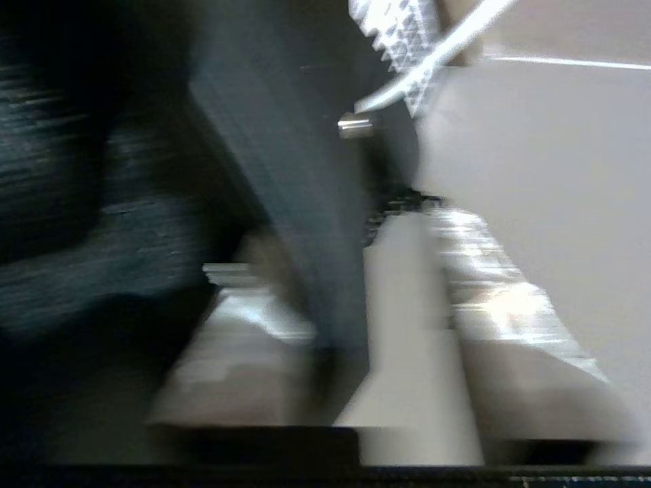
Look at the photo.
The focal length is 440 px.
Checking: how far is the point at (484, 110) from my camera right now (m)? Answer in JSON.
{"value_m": 0.369}
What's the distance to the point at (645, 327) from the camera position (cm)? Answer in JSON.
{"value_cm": 27.4}
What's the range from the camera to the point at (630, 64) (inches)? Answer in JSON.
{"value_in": 13.0}
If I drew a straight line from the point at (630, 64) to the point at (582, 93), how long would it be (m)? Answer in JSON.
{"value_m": 0.039}
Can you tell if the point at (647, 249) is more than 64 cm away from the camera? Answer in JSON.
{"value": false}
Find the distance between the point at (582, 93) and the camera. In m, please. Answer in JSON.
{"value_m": 0.337}
